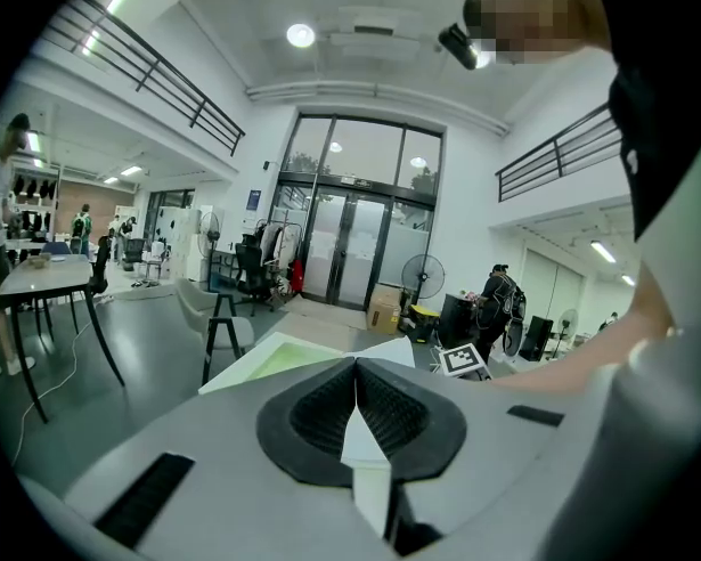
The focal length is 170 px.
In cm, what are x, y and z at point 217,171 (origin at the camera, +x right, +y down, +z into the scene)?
(-270.9, -218.8, 259.3)

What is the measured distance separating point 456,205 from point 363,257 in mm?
2143

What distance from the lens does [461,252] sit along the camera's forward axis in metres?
2.968

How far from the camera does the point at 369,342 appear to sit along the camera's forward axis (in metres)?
2.302

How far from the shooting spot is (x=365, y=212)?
3.348 m

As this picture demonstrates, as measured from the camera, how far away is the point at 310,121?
10.419 ft

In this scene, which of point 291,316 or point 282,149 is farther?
point 282,149

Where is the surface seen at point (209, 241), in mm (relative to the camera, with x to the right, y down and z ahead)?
(-2339, -636, 2336)

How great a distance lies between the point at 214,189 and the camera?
313.6 cm

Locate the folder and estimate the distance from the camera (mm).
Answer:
(272, 357), 430 mm

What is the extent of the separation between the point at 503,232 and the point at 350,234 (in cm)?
326.5

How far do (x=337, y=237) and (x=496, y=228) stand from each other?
3298 mm

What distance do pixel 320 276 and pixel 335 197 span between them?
167.2cm

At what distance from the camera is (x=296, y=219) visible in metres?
3.408

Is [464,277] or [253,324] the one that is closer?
[253,324]

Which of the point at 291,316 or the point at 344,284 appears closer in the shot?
the point at 291,316

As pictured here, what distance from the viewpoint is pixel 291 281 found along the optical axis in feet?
10.172

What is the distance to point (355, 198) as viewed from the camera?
3.323 m
